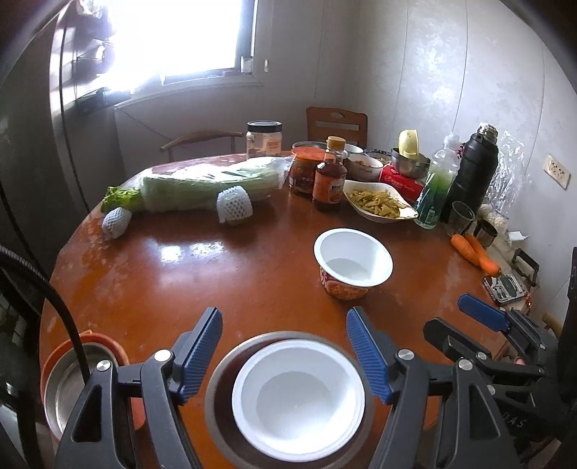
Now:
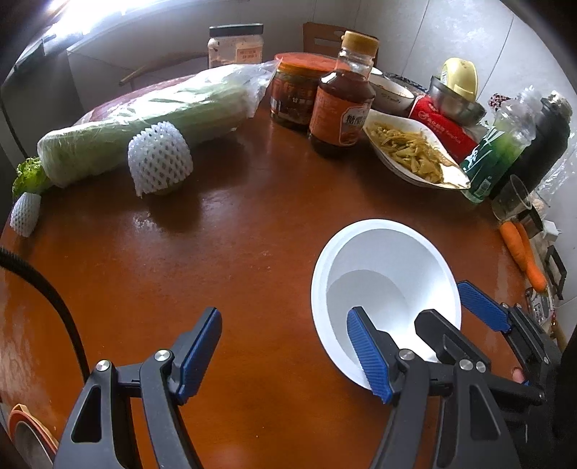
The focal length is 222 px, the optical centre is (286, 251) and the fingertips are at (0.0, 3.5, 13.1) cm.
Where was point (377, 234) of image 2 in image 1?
[345, 235]
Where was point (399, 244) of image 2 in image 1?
[359, 241]
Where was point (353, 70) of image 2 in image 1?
[334, 158]
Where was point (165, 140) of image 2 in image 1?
[239, 196]
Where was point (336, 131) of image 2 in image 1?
[326, 195]
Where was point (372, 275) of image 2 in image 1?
[348, 260]
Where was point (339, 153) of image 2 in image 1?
[330, 209]
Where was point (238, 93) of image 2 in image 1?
[274, 175]
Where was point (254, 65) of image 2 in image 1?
[281, 157]
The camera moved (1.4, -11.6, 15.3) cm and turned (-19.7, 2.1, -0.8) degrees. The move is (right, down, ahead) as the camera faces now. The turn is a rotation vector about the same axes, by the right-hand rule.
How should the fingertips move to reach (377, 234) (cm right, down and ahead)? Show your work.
In image 1: (345, 235)
Lens distortion: small
With the camera's turn undone = (345, 235) rotated by (19.7, -2.1, 0.8) degrees = (342, 154)
Disparity in y = 154 - 234 = -80 px
Pixels from centre = 154 - 251 = -97 px
Depth = (focal length · move down - pixels from centre · move ahead) / disparity = (222 · (-11.6) - (-97) · 15.3) / (-80) = (-2575.2 - (-1484.1)) / (-80) = -1091.1 / (-80) = 13.6 cm
Right of the camera ≈ 5.9 cm
Down from the camera ≈ -1.2 cm
From the fingertips = (right, down, depth) - fingertips = (5.9, -1.2, 13.6) - (0.0, 3.5, 13.1) = (5.9, -4.7, 0.5) cm
Between the fingers? no
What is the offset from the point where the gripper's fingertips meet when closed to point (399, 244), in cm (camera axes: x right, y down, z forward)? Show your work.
In image 1: (359, 241)
Lens distortion: small
With the camera's turn undone = (359, 241) rotated by (19.7, -2.1, 0.8) degrees = (356, 162)
Disparity in y = 162 - 244 = -82 px
Pixels from centre = 162 - 251 = -89 px
Depth = (focal length · move down - pixels from centre · move ahead) / disparity = (222 · (-11.6) - (-89) · 15.3) / (-82) = (-2575.2 - (-1361.7)) / (-82) = -1213.5 / (-82) = 14.8 cm
Right of the camera ≈ 8.2 cm
Down from the camera ≈ -0.6 cm
From the fingertips = (right, down, depth) - fingertips = (8.2, -0.6, 14.8) - (0.0, 3.5, 13.1) = (8.2, -4.1, 1.7) cm
Between the fingers? no
